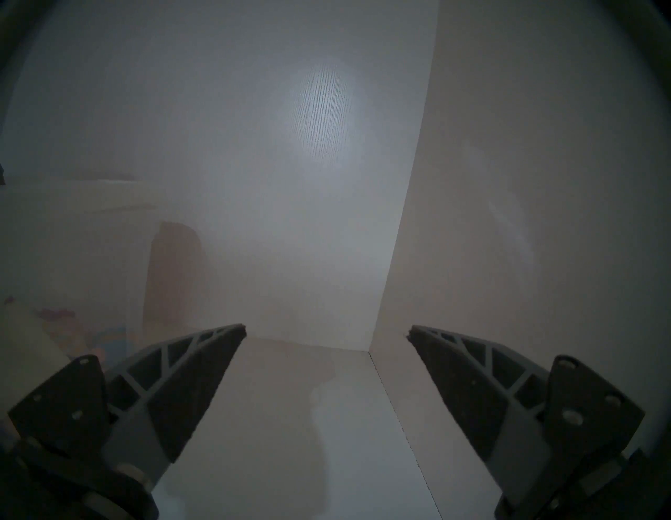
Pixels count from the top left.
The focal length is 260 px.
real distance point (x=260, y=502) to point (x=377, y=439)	6.5 in
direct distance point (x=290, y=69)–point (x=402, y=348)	19.3 in
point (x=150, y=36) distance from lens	14.0 in
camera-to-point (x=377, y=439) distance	11.6 in
